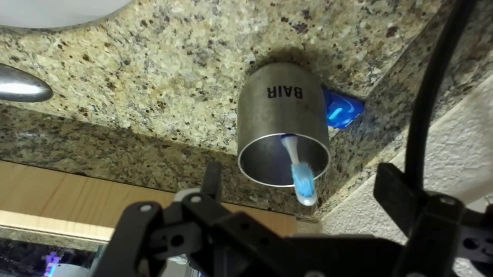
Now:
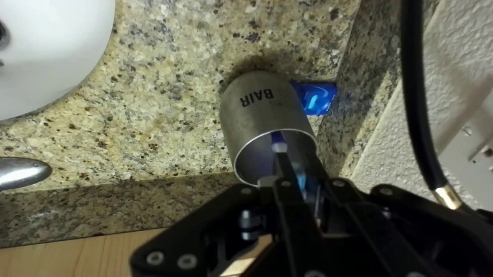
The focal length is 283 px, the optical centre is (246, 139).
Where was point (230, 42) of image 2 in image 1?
[276, 25]
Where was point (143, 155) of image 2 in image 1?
[148, 110]
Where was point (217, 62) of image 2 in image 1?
[255, 41]
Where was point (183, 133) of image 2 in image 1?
[196, 101]
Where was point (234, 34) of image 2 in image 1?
[282, 18]
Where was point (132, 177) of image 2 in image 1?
[131, 127]
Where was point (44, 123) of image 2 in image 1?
[59, 45]
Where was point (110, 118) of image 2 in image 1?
[127, 62]
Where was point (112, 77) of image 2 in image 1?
[143, 21]
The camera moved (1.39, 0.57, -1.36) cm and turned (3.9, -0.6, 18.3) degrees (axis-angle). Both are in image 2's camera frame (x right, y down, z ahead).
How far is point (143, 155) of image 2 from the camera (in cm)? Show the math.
Match in image 1: (148, 110)
Lens distortion: small
With the camera's turn undone = (148, 110) rotated by (-3.9, 0.6, -18.3) degrees = (150, 161)
Parallax in x = 150 − 143 = 7 px, too small to triangulate
Depth ≈ 37.2 cm
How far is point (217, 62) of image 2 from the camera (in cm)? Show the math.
Match in image 1: (255, 41)
Lens distortion: small
With the camera's turn undone = (255, 41) rotated by (-3.9, 0.6, -18.3) degrees = (230, 63)
Parallax in x = 230 − 217 = 13 px
Pixels from centre = 230 − 246 = -16 px
Depth = (focal length × move right − pixels from centre × move ahead) ÷ parallax = (283 × 1.39 − (-16) × (-1.36)) ÷ 13 = (393.37 − 21.76) ÷ 13 = 371.61 ÷ 13 = 28.6 cm
